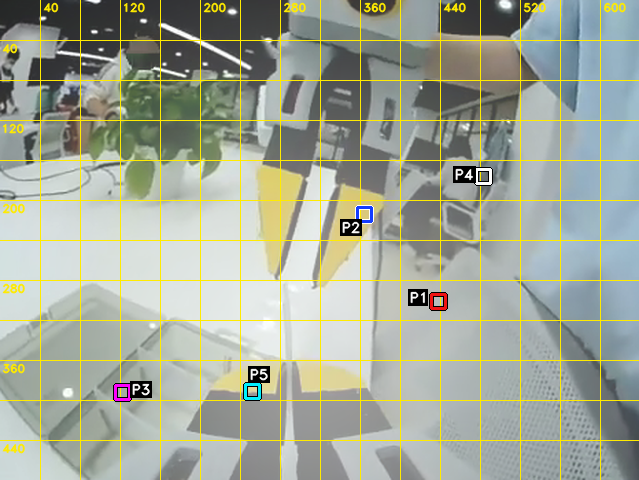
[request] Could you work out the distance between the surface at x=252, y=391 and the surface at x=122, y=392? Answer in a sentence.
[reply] Between the surface at x=252, y=391 and the surface at x=122, y=392, the distance is 160 millimeters.
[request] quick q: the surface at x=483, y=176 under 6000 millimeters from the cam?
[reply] yes
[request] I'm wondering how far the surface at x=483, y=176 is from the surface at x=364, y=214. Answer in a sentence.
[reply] A straight line from the surface at x=364, y=214 to the surface at x=483, y=176 would be 2742 millimeters long.
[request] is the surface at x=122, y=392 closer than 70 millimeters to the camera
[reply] no
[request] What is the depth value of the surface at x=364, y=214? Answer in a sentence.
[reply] From the lens, the surface at x=364, y=214 is about 124 millimeters away.
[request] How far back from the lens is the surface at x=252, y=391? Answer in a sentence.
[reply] The estimated depth of the surface at x=252, y=391 from the camera is 81 millimeters.
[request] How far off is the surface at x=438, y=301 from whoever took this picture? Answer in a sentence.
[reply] The scene depth at the surface at x=438, y=301 is 294 millimeters.
